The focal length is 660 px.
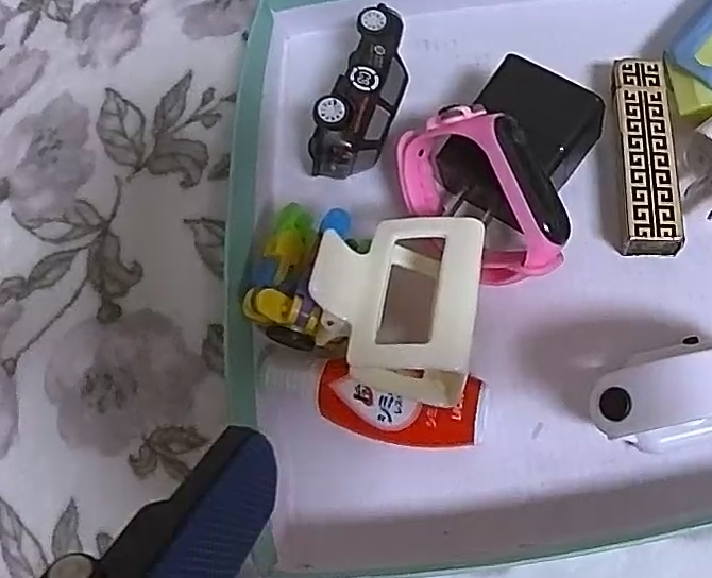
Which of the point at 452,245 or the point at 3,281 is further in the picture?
the point at 3,281

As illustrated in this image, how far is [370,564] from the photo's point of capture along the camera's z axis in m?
0.208

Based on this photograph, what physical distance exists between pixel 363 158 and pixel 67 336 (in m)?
0.151

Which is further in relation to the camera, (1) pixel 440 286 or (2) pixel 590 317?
(2) pixel 590 317

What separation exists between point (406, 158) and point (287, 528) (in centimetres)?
13.5

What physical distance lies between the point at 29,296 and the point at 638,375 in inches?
10.21

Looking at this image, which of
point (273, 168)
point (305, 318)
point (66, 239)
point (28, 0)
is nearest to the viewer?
point (305, 318)

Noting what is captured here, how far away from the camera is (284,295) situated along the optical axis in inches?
8.27

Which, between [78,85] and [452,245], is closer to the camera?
[452,245]

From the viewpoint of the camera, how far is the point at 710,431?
0.633 ft

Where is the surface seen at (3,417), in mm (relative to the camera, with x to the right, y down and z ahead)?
(-164, 58, 264)

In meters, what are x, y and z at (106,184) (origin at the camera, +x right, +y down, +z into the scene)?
(-0.120, -0.045, 0.290)

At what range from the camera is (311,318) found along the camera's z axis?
20.4 cm

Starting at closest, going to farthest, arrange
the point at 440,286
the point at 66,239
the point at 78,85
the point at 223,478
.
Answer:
1. the point at 223,478
2. the point at 440,286
3. the point at 66,239
4. the point at 78,85

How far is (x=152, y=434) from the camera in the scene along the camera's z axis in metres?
0.244

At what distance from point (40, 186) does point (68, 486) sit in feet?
0.473

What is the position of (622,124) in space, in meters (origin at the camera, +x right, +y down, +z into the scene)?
(0.097, -0.061, 0.221)

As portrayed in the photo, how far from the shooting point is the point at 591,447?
0.664 ft

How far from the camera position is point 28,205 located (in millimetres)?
299

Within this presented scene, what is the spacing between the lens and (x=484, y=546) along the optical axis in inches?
7.91

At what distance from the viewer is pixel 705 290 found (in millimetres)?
209

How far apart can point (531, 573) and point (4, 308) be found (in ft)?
0.833

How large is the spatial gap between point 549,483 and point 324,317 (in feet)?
0.298
